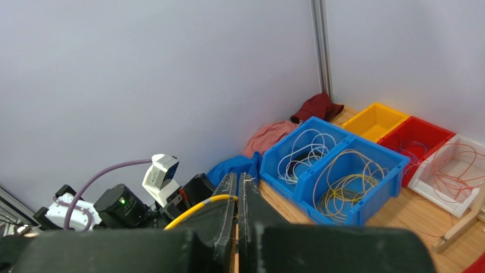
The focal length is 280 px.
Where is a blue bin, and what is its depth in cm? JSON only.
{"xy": [290, 191], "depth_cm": 73.6}
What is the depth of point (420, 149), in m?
0.774
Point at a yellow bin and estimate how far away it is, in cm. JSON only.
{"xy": [378, 119], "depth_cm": 87.9}
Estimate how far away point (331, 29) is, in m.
0.878
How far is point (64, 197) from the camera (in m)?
0.607
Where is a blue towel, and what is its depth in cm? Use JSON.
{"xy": [239, 164], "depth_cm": 85.3}
